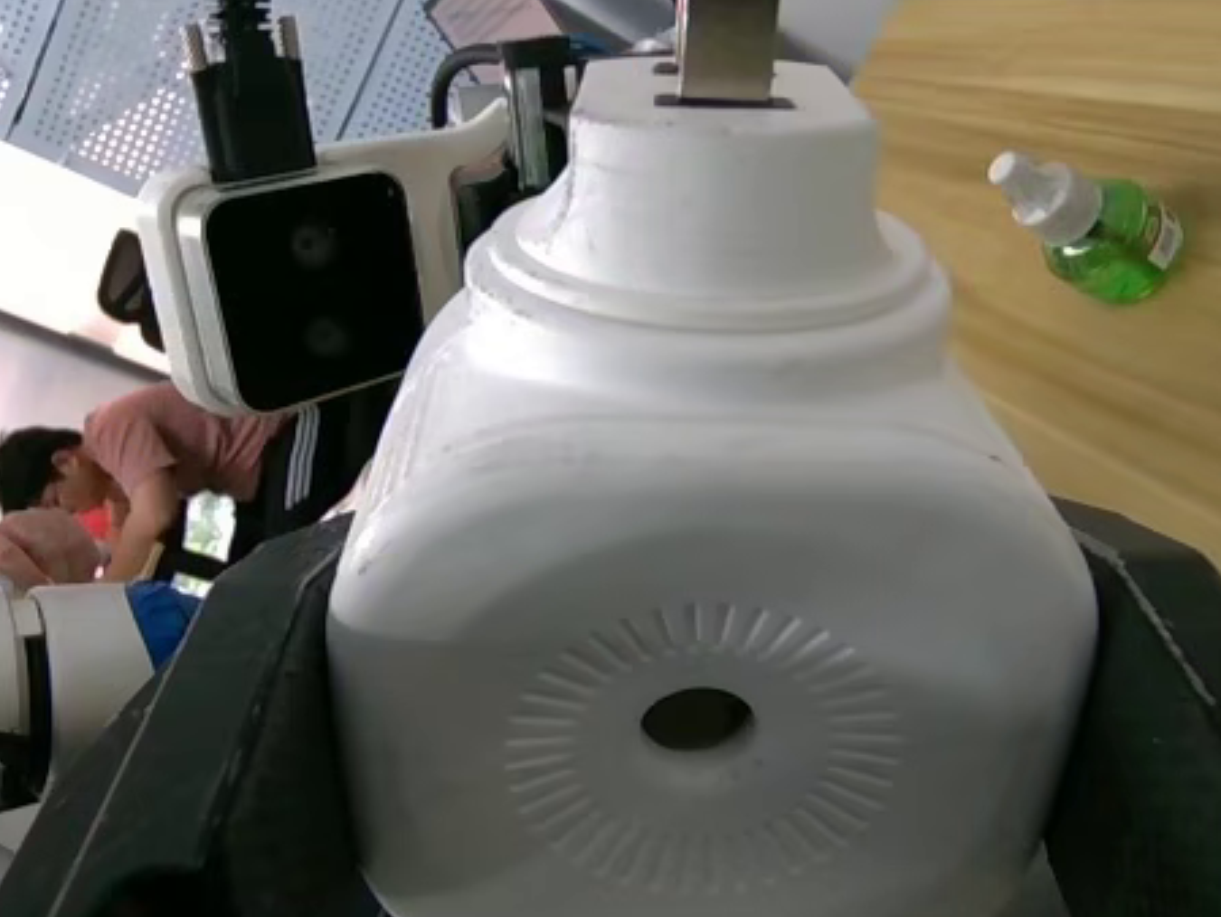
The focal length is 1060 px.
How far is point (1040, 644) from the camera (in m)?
0.07
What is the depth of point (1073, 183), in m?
0.38
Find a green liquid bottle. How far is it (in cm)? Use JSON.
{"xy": [1111, 240], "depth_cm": 38.7}
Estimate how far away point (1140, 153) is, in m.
0.43
